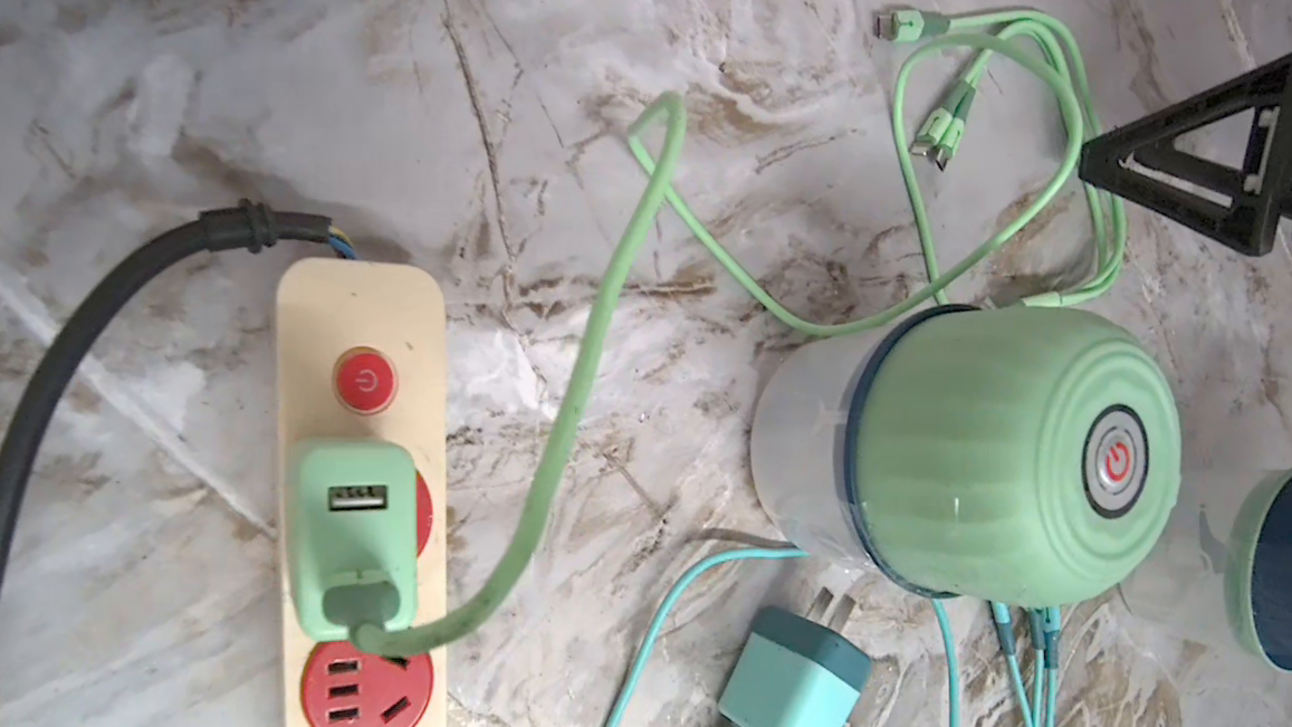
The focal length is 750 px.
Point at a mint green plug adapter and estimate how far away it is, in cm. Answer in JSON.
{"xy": [351, 504], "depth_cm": 16.6}
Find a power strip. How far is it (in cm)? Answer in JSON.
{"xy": [357, 317], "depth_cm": 20.8}
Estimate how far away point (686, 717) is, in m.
0.293
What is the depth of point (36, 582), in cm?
20.6
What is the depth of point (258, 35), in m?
0.219
